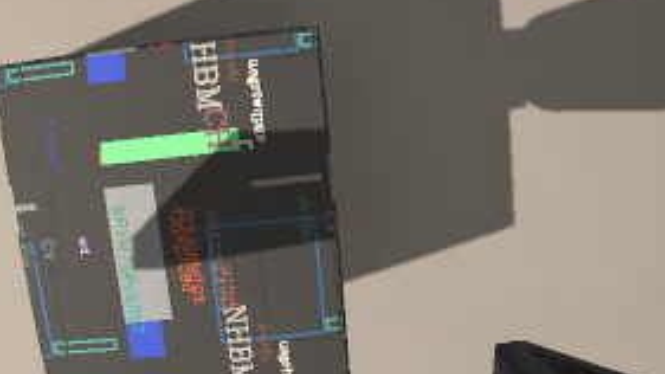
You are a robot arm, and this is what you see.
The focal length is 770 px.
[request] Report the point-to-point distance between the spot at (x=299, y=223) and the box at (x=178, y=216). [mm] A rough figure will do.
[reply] 27 mm.
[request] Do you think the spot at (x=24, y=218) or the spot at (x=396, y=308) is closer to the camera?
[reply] The spot at (x=24, y=218).
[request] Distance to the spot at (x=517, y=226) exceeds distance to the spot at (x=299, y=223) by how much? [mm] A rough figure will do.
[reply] 79 mm.
